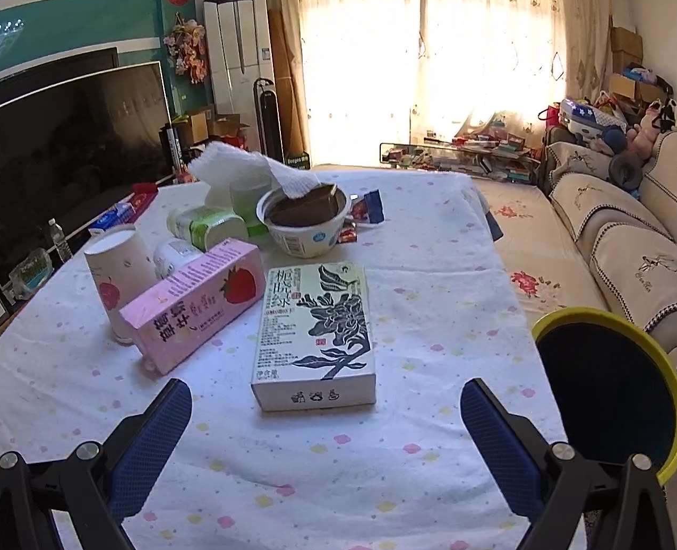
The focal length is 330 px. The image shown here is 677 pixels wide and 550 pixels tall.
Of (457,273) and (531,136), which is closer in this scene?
(457,273)

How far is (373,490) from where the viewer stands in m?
0.146

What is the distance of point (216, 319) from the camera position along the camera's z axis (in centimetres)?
24.8

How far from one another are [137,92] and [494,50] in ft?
8.641

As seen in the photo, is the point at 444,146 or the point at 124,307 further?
the point at 444,146

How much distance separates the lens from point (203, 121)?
1962mm

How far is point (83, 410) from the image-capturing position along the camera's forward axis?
18.1 cm

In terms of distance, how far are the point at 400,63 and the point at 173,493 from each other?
116.50 inches

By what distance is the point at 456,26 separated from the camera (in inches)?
76.66

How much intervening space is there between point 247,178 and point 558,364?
424 mm

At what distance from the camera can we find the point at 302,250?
0.320m

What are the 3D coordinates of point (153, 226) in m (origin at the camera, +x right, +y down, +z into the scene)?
(-0.291, -0.080, 0.453)

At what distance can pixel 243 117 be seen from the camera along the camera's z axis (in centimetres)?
233.7

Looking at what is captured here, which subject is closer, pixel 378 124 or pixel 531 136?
pixel 531 136

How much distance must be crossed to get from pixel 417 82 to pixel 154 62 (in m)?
2.033

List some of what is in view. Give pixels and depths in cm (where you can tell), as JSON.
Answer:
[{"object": "round instant-food bowl", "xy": [305, 221], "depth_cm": 29.8}, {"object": "sofa", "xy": [657, 262]}, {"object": "crumpled white tissue", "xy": [243, 168], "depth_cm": 32.8}, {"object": "green-and-white tea box", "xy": [315, 337], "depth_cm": 20.2}]

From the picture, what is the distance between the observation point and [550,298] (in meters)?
1.057

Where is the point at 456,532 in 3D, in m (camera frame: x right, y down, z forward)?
(0.062, 0.129, 0.119)
